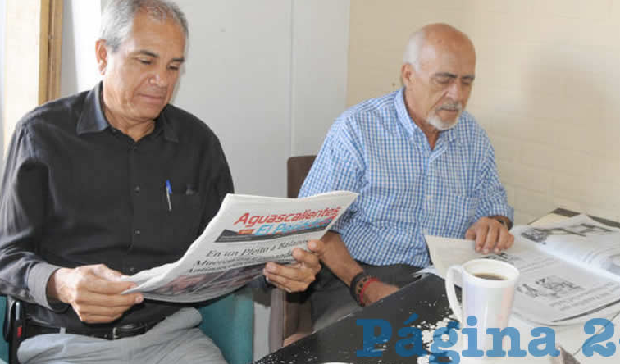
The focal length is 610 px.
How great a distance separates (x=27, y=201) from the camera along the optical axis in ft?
4.85

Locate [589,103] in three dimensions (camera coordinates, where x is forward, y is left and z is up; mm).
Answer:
(2122, -975, 274)

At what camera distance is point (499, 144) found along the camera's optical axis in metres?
2.39

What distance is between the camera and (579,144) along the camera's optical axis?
2.17 metres

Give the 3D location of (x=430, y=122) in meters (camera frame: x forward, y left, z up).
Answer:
(2.03, -0.40, 0.20)

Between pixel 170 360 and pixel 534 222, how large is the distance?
4.03ft

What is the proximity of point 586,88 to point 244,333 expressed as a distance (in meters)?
1.44

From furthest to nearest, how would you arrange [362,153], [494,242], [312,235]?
[362,153], [494,242], [312,235]

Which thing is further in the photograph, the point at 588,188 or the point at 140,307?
the point at 588,188

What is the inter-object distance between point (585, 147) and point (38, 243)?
5.85ft

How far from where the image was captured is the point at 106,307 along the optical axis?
128 centimetres

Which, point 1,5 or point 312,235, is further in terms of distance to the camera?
point 1,5

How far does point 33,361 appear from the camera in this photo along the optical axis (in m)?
1.47

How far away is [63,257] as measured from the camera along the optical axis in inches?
61.1

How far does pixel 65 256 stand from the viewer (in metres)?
1.55

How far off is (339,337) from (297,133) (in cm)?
151

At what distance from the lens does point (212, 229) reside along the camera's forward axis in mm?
1119

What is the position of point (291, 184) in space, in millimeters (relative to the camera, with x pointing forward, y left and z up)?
(2309, 69, -8)

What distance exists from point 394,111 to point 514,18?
0.62 m

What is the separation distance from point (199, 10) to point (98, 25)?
379 mm

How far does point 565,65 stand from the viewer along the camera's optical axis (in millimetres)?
2152

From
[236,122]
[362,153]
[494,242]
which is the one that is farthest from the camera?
[236,122]

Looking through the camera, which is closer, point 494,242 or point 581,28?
point 494,242
